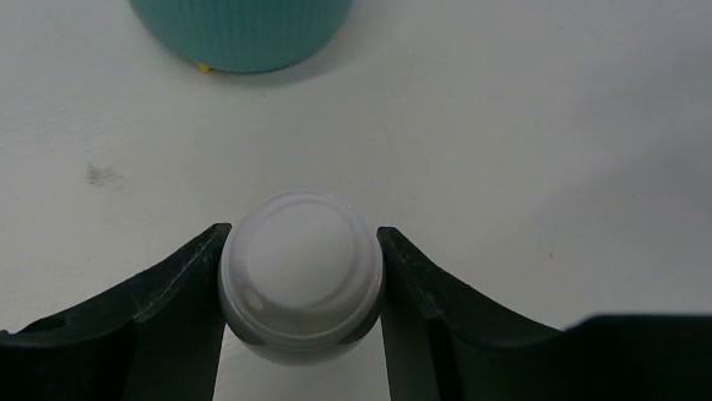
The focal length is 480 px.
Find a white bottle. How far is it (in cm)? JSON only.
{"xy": [302, 272], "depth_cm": 11.1}
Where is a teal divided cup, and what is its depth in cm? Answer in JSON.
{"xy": [242, 15], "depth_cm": 23.6}
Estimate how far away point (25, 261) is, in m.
0.256
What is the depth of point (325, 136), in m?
0.301
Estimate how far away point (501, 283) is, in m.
0.281
